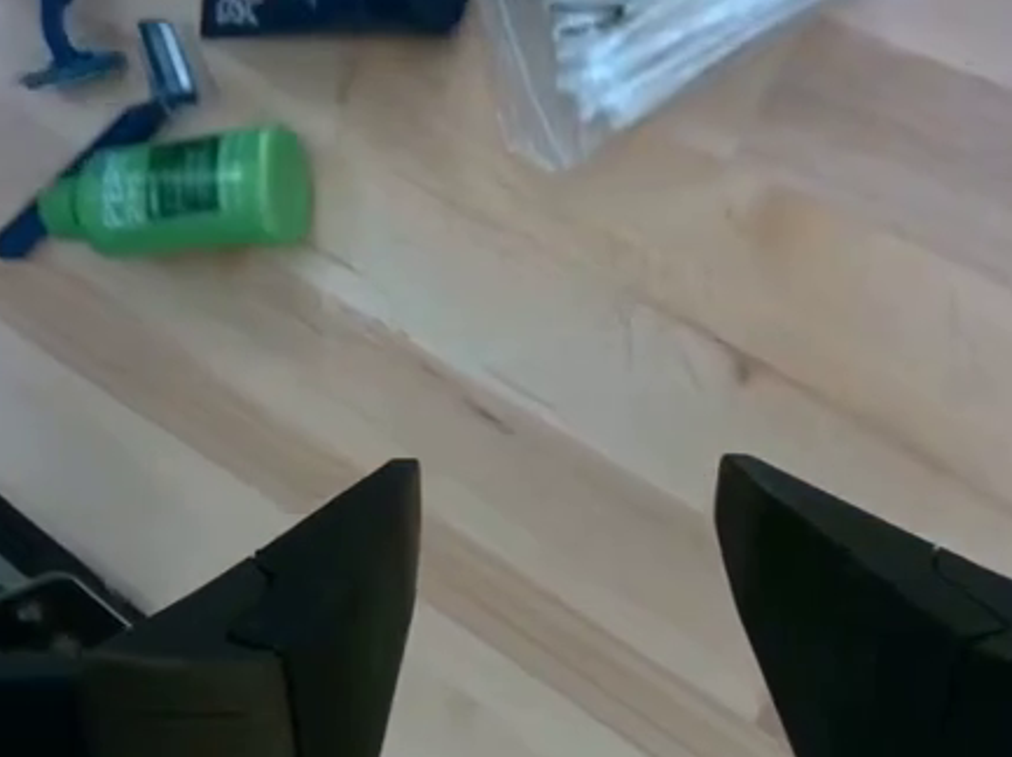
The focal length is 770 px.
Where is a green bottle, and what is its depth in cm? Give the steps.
Location: (213, 190)
Endpoints: (171, 144), (179, 249)
Size in the image = sqrt((179 - 171)**2 + (249 - 144)**2) = 105 px
True size ~ 3.3 cm
Depth = focal length * true size / size in the image = 770 * 3.3 / 105 = 24.2 cm
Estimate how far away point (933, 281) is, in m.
0.194
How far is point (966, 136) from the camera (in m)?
0.191
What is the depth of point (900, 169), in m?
0.196
